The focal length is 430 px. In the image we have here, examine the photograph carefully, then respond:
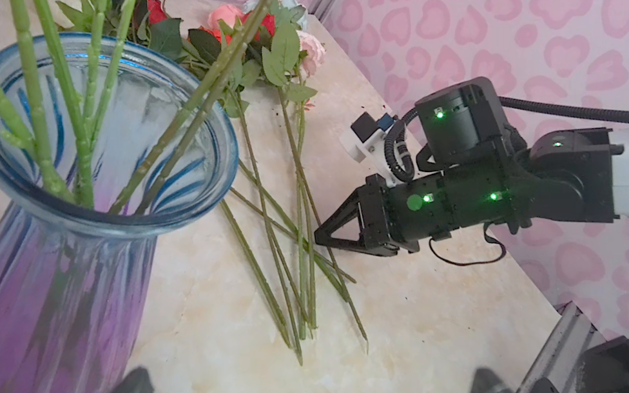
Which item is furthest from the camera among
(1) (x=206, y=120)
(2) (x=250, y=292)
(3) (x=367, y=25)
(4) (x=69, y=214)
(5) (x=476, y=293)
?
(3) (x=367, y=25)

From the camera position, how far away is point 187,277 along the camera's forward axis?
401 millimetres

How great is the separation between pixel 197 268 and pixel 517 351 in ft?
1.43

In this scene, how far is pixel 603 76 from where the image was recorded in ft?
2.17

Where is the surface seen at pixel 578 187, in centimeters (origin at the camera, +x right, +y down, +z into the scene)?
(20.8, -0.9, 34.8)

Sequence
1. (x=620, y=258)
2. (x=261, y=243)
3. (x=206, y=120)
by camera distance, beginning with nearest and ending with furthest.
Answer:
(x=206, y=120) < (x=261, y=243) < (x=620, y=258)

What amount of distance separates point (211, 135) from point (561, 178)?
0.948 ft

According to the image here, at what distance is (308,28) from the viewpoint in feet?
2.83

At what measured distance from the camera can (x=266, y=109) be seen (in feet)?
2.01

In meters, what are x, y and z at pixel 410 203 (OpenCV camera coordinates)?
(0.093, 0.004, 0.426)

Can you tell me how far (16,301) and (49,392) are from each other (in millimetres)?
68

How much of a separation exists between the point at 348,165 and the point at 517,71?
1.161 ft

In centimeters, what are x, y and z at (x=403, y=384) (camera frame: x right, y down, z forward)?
(8.9, 17.5, 46.3)

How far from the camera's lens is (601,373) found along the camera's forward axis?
1.372 feet

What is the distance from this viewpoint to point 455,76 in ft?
2.65

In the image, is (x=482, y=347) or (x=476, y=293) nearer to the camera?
(x=482, y=347)

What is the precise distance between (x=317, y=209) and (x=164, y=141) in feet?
1.15

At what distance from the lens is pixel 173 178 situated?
20.9 centimetres

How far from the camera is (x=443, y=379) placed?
0.50m

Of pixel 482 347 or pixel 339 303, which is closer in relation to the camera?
pixel 339 303

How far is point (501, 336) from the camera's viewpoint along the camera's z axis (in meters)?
0.60

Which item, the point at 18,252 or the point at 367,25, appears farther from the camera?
the point at 367,25

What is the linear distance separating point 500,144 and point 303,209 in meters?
0.24
